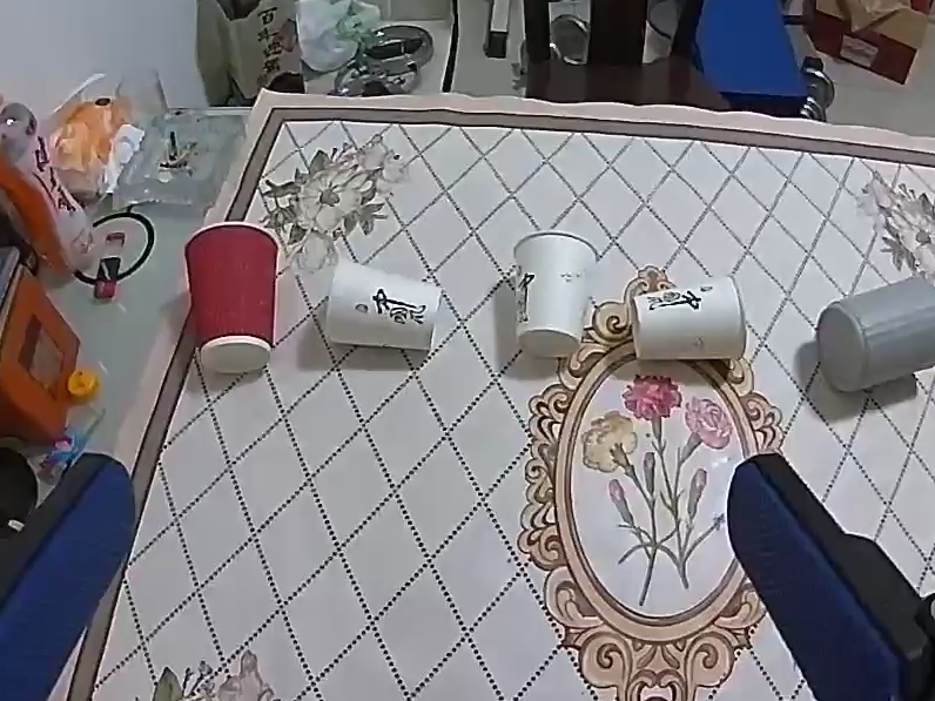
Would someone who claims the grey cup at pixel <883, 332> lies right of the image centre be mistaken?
no
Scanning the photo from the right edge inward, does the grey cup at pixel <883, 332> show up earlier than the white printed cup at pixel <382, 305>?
yes
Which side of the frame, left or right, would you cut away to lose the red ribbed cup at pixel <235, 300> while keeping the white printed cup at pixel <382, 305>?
left
